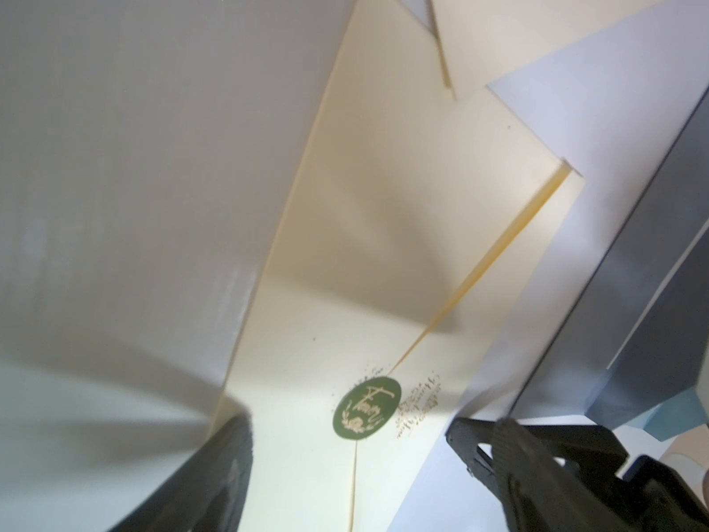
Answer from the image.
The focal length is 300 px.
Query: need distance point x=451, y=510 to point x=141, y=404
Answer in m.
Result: 0.207
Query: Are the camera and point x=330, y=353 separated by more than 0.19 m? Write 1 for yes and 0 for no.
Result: 0
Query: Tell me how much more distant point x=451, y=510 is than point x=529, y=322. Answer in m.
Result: 0.054
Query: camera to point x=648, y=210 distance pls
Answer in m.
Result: 0.146
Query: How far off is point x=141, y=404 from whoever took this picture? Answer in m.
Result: 0.085
